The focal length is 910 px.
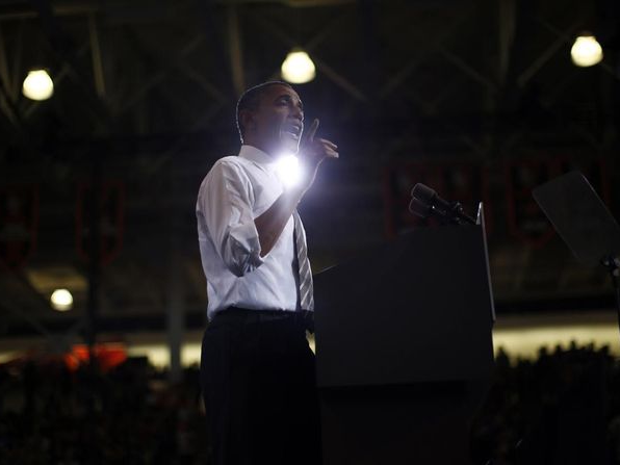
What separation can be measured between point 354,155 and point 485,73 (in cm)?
229

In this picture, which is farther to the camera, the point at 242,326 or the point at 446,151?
the point at 446,151

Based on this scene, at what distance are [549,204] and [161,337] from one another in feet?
58.1

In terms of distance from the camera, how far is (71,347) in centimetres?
1500

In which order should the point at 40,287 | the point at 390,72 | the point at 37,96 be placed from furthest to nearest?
the point at 40,287, the point at 390,72, the point at 37,96

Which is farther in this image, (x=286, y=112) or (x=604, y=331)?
(x=604, y=331)

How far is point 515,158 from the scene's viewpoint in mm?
14114

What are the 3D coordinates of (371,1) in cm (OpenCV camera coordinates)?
(70, -263, 1037)

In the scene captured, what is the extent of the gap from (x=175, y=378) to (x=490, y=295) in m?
12.6

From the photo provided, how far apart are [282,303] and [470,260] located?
0.51 metres

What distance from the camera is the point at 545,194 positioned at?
406 cm

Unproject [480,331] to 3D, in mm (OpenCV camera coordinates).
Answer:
(402, 234, 2154)

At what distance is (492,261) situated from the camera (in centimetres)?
1831

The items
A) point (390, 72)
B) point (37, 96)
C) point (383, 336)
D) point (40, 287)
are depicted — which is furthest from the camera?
point (40, 287)

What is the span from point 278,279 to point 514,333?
18.5 m

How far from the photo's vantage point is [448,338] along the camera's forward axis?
216 centimetres

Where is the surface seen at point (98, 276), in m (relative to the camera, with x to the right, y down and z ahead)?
(-2.91, 0.60, 12.51)

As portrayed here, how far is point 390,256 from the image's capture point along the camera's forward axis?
222 cm

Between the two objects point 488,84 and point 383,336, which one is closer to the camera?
point 383,336

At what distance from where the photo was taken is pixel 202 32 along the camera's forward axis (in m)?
10.7

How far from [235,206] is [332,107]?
12.0m

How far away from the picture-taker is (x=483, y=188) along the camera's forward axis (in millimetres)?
12076

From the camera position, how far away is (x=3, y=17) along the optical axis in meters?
10.7
